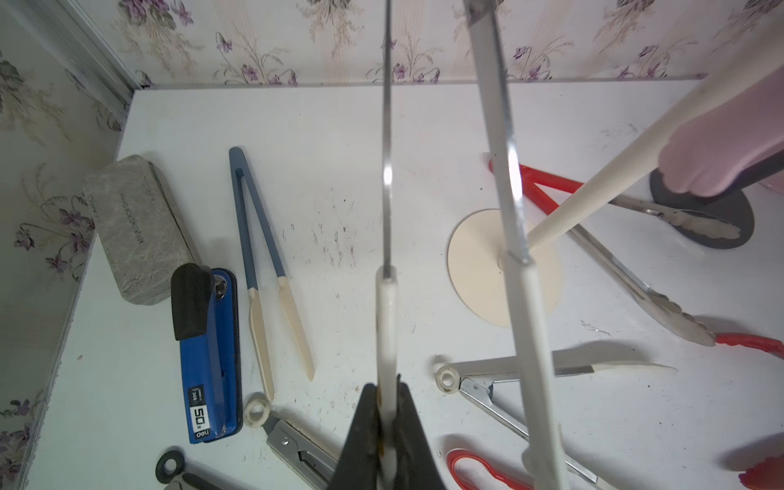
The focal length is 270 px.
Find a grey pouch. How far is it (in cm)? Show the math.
Position in the image: (145, 239)
Edge pixels: (114, 163), (168, 296)
Apparent size = √((168 − 114)² + (296 − 163)²) = 144 px
Physical size ≈ 16.4 cm
Distance from the camera = focal length × physical size / apparent size = 270 × 16.4 / 144 = 30.8 cm
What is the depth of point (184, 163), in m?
0.359
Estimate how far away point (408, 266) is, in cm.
32.8
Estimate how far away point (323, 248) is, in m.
0.330
